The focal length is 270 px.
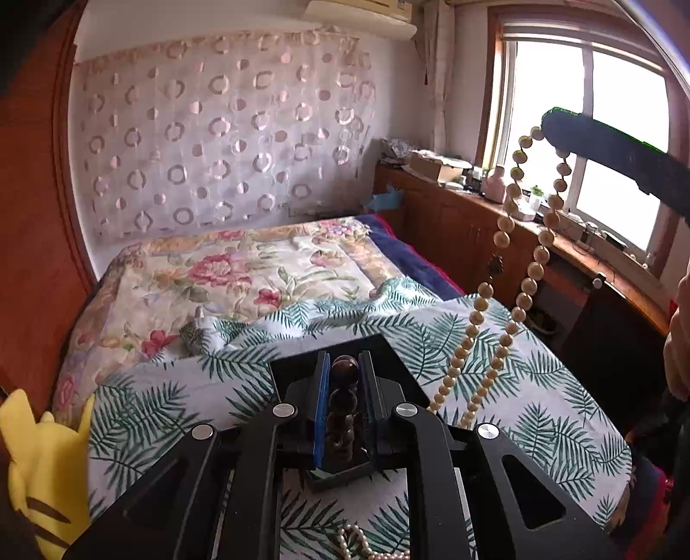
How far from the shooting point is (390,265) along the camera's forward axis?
1.11 meters

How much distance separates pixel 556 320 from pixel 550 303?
115 mm

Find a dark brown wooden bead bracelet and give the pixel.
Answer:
(343, 399)

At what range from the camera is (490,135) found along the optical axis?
147.1cm

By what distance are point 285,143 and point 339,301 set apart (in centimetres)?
145.0

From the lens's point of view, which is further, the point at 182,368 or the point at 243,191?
the point at 243,191

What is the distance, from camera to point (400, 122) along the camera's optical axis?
1.91m

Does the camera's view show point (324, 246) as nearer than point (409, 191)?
Yes

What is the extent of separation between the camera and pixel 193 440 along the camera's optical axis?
0.194 feet

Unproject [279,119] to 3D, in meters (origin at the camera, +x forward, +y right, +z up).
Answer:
(1.550, -0.461, 1.238)

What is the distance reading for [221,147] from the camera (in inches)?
58.83

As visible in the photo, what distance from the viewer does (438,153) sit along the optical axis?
1780 millimetres

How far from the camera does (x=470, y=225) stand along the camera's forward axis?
1400 mm

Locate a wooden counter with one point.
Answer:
(496,224)

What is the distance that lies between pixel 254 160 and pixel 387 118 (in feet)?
3.74

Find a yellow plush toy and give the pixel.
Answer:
(39, 465)

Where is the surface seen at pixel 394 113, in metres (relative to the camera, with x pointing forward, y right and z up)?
(1.836, 0.423, 1.517)

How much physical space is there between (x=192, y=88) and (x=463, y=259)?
2115mm

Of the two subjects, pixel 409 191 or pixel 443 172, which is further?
pixel 409 191

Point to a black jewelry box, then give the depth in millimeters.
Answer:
[388, 358], 273 millimeters

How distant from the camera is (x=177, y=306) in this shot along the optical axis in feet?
2.51

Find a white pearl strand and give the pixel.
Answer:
(358,541)
